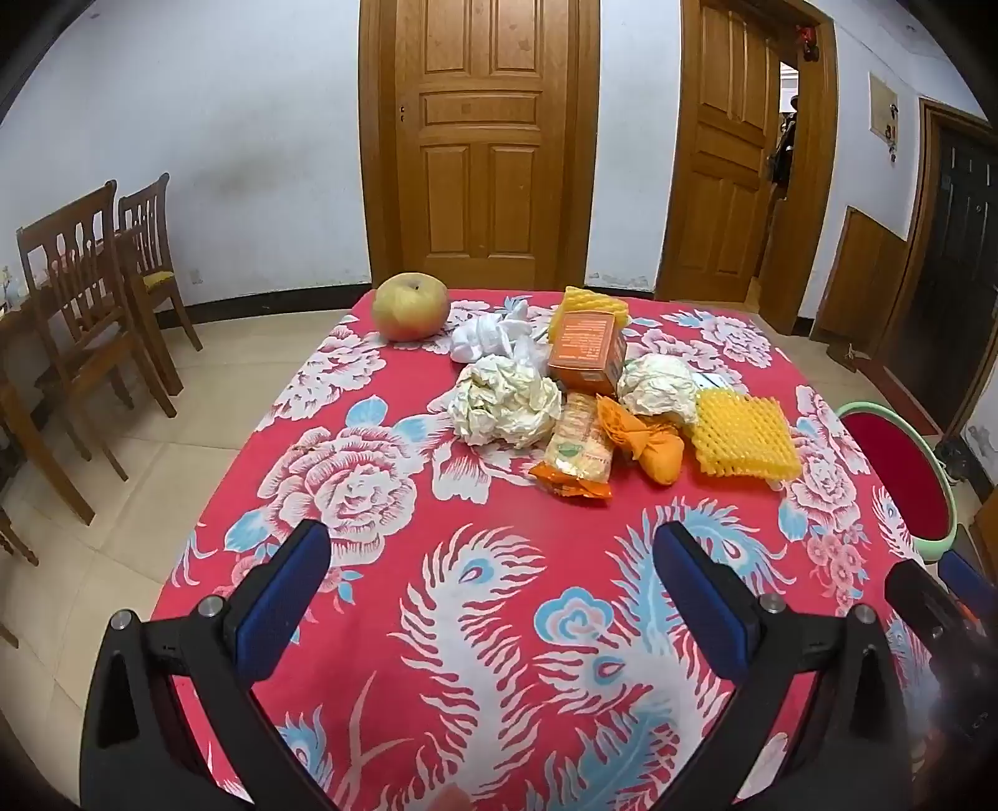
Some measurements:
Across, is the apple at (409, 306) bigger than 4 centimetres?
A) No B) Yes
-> B
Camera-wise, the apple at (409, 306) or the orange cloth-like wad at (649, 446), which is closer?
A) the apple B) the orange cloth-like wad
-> B
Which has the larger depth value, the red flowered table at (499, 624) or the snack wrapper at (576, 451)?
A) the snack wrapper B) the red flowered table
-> A
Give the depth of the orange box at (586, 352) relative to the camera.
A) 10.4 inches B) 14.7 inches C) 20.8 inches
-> A
